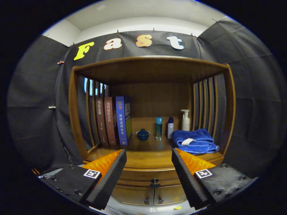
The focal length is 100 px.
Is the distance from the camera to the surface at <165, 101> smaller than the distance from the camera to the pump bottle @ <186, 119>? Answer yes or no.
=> no
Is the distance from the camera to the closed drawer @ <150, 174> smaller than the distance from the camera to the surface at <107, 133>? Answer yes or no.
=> yes
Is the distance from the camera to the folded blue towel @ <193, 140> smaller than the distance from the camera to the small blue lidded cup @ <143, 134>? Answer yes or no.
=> yes
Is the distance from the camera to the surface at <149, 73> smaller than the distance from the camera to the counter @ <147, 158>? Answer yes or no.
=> no
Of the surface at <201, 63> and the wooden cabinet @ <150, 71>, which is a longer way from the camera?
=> the wooden cabinet @ <150, 71>
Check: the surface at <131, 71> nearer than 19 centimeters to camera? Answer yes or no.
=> no
